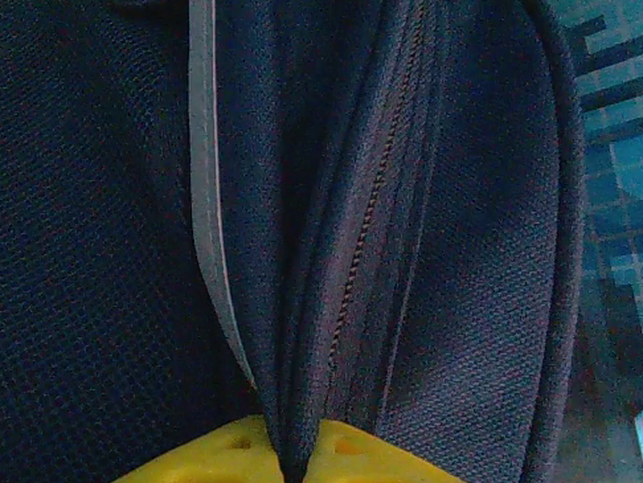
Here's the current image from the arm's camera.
* **line length point (621, 475) to the zipper seen at (371, 207):** 717 mm
* **camera-to-point (290, 384) distance:** 77 mm
* **more distant: point (8, 132) or the zipper seen at (371, 207):** point (8, 132)
* **point (475, 64) depth from viewpoint:** 123 mm
* **distance camera to point (193, 465):** 70 mm
* **viewer distance to point (304, 211):** 87 mm
